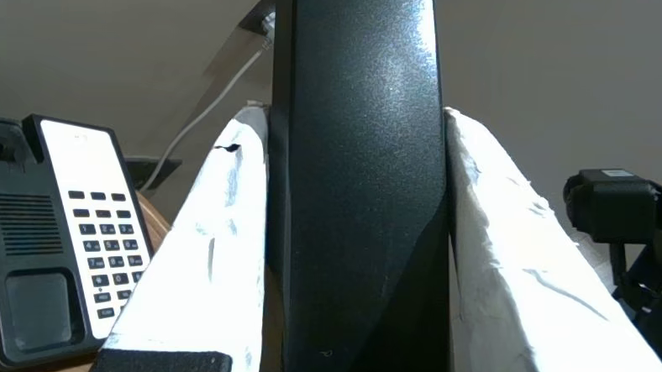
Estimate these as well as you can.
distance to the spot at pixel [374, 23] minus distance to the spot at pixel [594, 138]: -27.8 in
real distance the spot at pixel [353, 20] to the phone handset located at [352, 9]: 0.1 in
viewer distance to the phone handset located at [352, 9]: 4.2 in
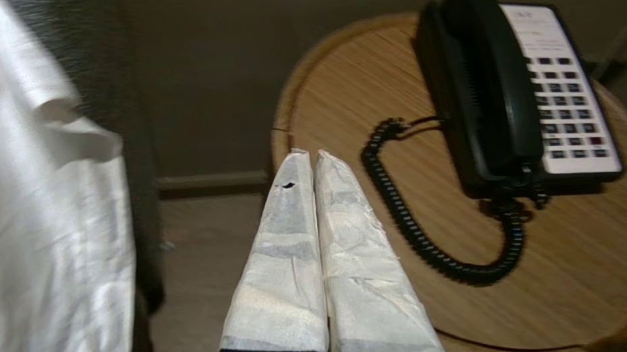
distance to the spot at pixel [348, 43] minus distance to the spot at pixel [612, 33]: -14.0 in
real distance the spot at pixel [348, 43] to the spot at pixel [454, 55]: 4.3 in
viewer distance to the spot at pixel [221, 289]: 35.7 in
